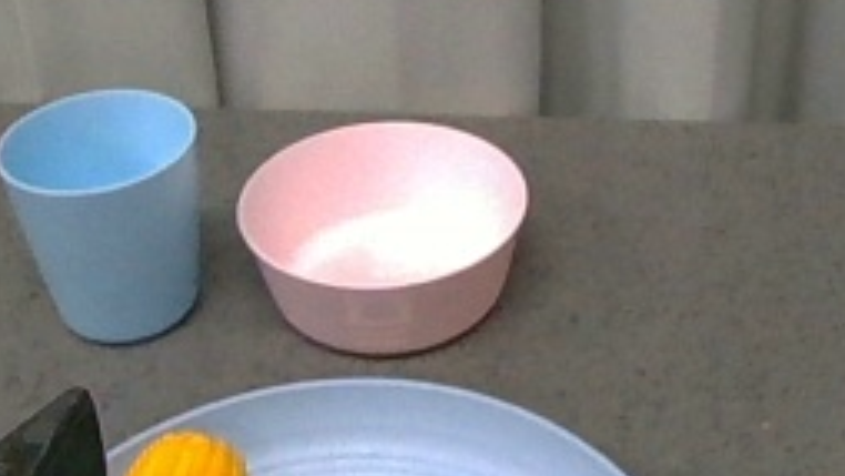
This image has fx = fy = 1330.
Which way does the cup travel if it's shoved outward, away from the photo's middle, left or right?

Left.

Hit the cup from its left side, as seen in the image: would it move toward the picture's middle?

Yes.

